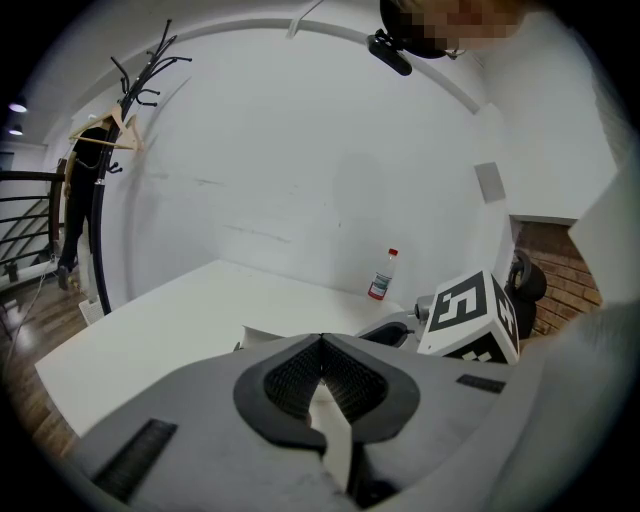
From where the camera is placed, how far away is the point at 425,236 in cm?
63.6

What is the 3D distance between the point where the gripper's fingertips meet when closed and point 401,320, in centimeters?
12.7

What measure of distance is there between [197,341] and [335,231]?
1.769ft

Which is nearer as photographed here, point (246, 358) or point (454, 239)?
point (246, 358)

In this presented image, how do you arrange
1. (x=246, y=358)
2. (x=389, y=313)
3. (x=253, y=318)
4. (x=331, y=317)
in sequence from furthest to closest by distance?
(x=389, y=313)
(x=331, y=317)
(x=253, y=318)
(x=246, y=358)

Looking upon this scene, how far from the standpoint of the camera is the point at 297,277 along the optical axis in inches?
24.00

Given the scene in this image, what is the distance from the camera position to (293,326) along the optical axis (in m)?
0.326

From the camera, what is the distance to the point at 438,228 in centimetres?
63.7

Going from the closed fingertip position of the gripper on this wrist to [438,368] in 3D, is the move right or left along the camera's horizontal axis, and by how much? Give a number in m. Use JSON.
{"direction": "right", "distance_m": 0.045}

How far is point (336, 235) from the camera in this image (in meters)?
0.597

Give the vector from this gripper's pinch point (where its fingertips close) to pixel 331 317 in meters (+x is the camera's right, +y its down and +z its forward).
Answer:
(0.023, 0.126, 0.302)

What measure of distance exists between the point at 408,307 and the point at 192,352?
84.1 centimetres

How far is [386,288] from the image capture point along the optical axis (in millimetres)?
533

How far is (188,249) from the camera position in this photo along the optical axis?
0.548 meters

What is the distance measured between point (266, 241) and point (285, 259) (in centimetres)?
10.4

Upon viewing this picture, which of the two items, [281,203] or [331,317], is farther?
[281,203]

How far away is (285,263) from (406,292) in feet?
1.930

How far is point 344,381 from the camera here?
7.3cm

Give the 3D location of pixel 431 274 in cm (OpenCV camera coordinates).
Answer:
(57.2, 10.2, 67.5)

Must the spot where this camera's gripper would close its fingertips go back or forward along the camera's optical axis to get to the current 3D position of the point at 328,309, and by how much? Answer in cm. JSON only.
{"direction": "forward", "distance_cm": 34.3}

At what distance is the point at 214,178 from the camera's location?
1.680 ft

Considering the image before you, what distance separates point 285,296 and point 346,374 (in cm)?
40.5

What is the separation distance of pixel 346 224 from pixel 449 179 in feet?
2.084

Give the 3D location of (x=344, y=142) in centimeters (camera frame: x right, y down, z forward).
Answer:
(9.8, -46.3, 53.3)

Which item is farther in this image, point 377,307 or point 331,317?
point 377,307

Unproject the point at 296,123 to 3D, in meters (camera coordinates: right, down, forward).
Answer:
(-0.099, -0.541, 0.501)

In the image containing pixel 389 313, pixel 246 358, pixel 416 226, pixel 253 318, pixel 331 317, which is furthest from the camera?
pixel 416 226
